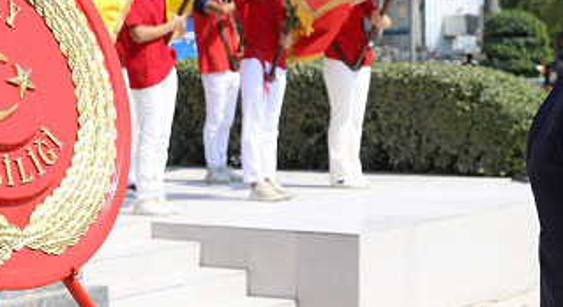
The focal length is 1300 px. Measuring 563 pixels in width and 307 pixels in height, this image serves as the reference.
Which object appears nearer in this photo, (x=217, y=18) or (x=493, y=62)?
(x=217, y=18)

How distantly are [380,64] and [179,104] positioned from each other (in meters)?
2.40

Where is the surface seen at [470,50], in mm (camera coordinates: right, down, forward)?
(5779, -3155, 39544)

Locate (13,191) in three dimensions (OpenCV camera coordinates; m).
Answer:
(-0.66, 0.09, 3.28)

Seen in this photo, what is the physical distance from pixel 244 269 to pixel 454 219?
1502 mm

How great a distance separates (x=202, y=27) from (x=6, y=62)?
24.5ft

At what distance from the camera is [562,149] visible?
2.50 meters

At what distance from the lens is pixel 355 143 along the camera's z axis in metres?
11.0

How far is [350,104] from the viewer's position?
1084 cm

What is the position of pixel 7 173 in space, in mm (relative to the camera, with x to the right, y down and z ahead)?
(-670, 48, 3279)

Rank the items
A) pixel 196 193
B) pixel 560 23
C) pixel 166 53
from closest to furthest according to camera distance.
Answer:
pixel 166 53, pixel 196 193, pixel 560 23

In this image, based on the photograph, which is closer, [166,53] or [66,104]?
[66,104]

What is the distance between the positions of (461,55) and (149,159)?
32817mm

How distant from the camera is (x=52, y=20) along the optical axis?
3569 millimetres

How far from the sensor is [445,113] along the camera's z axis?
12.4m

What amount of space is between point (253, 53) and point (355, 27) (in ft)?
3.36

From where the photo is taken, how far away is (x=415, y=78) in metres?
12.6

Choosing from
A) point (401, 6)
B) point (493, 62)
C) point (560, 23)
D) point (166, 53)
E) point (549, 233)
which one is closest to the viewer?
point (549, 233)

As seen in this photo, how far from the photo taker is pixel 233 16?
10.9m

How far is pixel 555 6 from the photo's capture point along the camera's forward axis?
182ft

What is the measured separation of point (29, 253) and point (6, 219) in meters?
0.11

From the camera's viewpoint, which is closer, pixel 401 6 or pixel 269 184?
pixel 269 184

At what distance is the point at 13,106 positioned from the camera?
332cm
